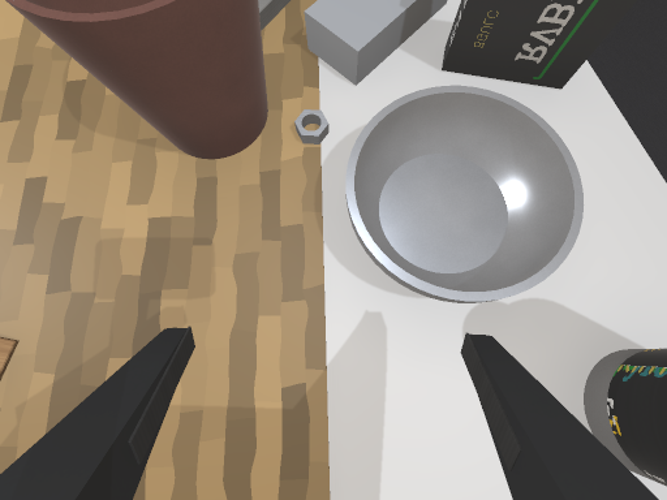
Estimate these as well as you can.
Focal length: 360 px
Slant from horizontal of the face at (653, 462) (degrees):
90
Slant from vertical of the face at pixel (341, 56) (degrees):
0
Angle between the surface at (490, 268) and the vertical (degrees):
46
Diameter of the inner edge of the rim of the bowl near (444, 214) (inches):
4
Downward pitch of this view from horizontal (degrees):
74
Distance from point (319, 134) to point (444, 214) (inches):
3
